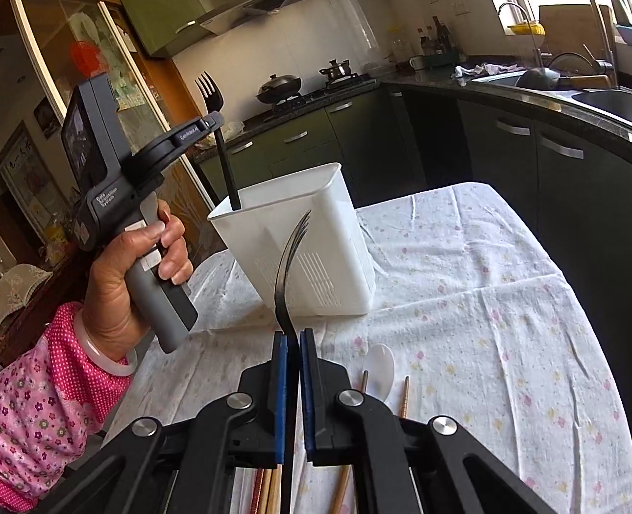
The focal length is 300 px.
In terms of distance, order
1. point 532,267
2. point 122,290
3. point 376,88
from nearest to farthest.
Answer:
1. point 122,290
2. point 532,267
3. point 376,88

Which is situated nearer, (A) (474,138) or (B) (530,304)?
(B) (530,304)

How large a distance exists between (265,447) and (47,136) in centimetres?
344.7

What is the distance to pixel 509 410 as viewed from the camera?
0.181 metres

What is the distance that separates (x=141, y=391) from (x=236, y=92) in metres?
2.240

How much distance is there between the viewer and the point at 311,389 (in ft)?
0.277

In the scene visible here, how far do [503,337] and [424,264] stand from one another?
0.144m

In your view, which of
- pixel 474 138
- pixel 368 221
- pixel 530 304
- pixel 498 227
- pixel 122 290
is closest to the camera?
pixel 122 290

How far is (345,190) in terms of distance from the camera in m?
0.282

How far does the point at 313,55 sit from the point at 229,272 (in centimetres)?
207.1

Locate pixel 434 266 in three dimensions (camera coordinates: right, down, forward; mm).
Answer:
(145, 11, 350)

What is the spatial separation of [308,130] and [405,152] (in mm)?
641

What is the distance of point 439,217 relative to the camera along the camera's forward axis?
1.390 ft

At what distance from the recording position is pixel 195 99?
201.5 centimetres

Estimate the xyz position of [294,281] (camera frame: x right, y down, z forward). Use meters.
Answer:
(-0.023, 0.026, 0.325)

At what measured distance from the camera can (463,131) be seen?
0.903 m

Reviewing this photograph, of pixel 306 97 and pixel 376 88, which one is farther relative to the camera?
pixel 306 97

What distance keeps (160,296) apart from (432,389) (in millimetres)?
234

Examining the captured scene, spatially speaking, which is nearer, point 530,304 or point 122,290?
point 122,290

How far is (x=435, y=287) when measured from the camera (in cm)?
31.9

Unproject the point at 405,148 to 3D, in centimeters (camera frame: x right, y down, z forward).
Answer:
(58.6, -69.6, 181.1)

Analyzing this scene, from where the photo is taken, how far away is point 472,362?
232mm

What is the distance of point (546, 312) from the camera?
0.758 feet
